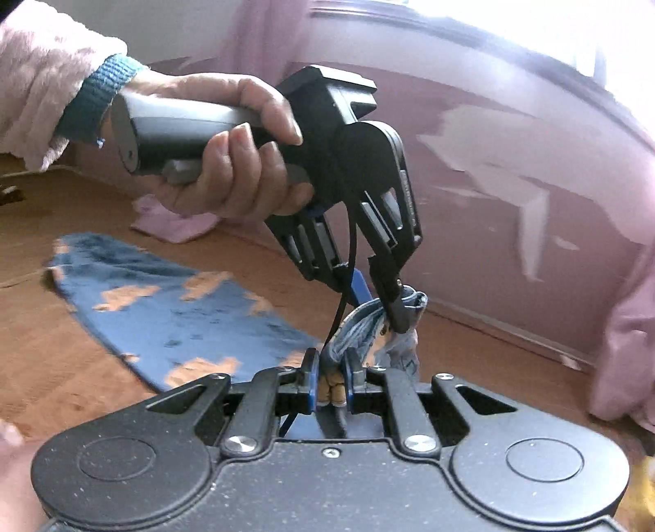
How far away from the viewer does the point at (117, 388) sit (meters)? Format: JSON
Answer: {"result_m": 0.212}
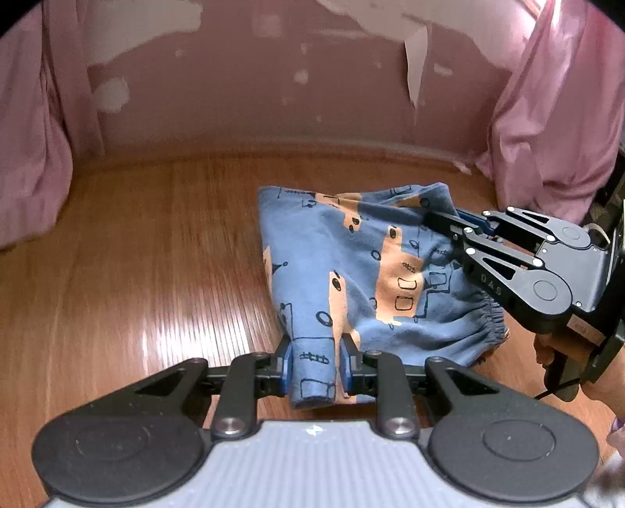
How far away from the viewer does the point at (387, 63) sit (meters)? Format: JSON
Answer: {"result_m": 0.463}
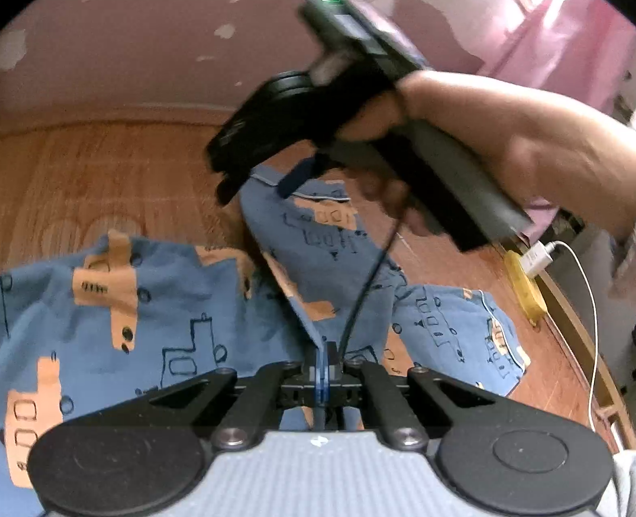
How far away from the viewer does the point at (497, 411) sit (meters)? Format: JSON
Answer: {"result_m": 0.060}
